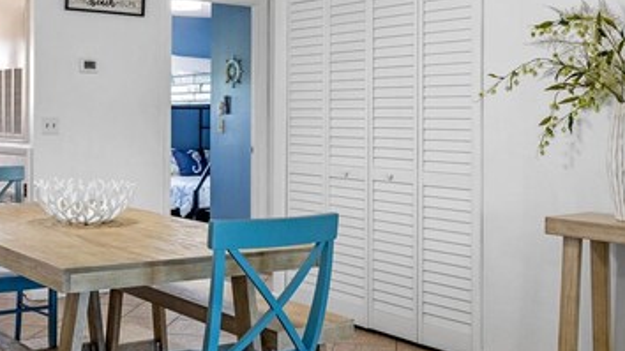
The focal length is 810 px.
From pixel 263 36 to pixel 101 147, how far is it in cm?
147

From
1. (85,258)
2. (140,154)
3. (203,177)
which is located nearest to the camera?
(85,258)

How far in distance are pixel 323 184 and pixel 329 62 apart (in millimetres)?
697

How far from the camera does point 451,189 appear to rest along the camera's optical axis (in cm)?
394

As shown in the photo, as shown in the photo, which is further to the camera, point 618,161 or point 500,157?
point 500,157

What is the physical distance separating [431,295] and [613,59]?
147 cm

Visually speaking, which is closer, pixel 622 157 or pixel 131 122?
pixel 622 157

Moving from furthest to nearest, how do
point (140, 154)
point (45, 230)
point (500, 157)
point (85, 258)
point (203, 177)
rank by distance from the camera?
point (203, 177) → point (140, 154) → point (500, 157) → point (45, 230) → point (85, 258)

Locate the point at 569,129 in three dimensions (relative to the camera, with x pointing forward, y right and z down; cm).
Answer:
(336, 104, -19)

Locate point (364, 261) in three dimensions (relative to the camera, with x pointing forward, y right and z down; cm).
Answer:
(442, 28, 47)

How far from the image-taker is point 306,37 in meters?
4.72

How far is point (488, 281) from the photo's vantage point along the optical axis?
3784mm

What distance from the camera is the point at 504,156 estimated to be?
3.68 metres

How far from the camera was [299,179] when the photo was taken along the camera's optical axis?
15.8 ft

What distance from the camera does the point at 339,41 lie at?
4.50 m

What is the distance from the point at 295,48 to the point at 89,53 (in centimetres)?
138

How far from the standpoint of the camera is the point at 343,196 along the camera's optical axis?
14.9 ft

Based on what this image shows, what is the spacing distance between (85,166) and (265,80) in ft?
4.85

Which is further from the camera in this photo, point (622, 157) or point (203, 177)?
point (203, 177)

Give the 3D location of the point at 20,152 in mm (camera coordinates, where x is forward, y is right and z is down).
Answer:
(5090, -1888, -147)

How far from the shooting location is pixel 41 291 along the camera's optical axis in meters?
4.94

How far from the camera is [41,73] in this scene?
4924 millimetres

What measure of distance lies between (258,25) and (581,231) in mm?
3397
